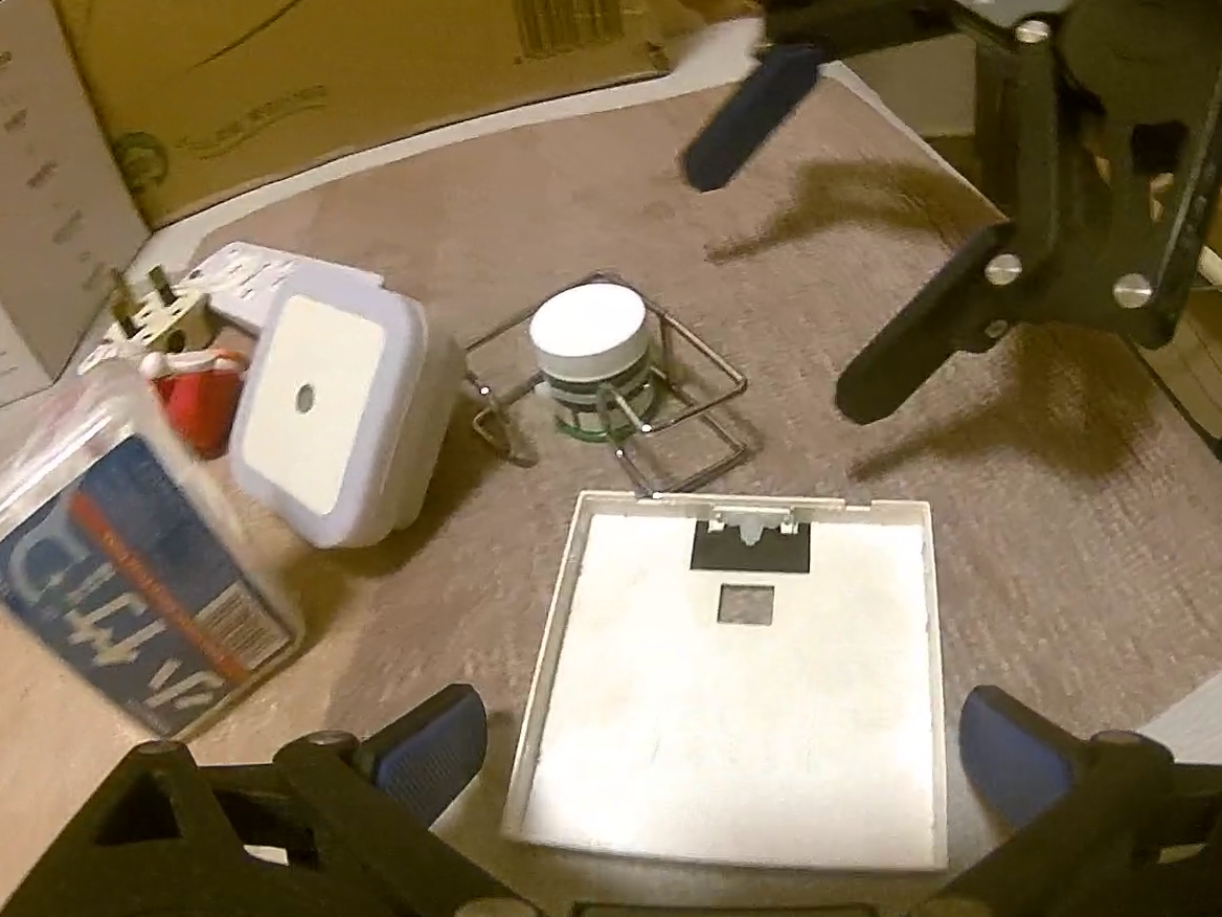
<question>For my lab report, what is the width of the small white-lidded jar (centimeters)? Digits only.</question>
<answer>3</answer>
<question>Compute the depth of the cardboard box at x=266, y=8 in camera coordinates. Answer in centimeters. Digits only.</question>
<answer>28</answer>
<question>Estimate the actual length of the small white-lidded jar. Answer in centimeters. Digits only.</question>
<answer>4</answer>
